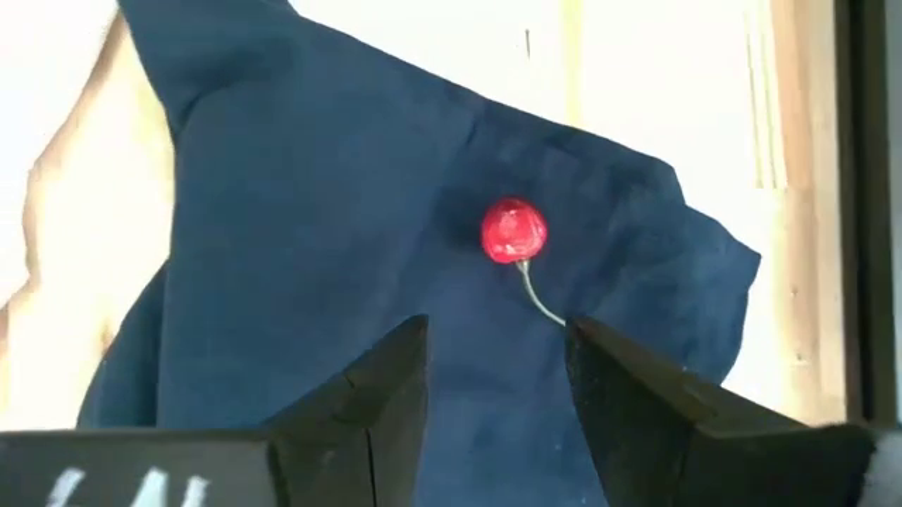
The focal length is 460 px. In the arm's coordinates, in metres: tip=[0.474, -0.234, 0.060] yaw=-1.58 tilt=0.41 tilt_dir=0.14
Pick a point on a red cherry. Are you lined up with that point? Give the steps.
Red cherry: at (515, 230)
Spot straight below the gripper: (499, 311)
Gap right in the picture ≈ 0.005 m
Gap up in the picture ≈ 0.028 m
Picture right, in the arm's axes = (cos(yaw), sin(yaw)) = (cos(-1.58), sin(-1.58)) = (-0.009, -1.000)
Picture up, in the arm's axes = (-sin(yaw), cos(yaw)) = (1.000, -0.009)
Move = gap right × picture right + gap up × picture up = 0.005 × (-0.009, -1.000) + 0.028 × (1.000, -0.009) = (0.028, -0.005) m
Goal = tip + move = (0.474, -0.234) + (0.028, -0.005) = (0.502, -0.239) m
Distance to move = √(0.028² + (-0.005)²) = 0.028 m
Lined up (within 0.02 m)? 0.028 ≥ 0.02, so no
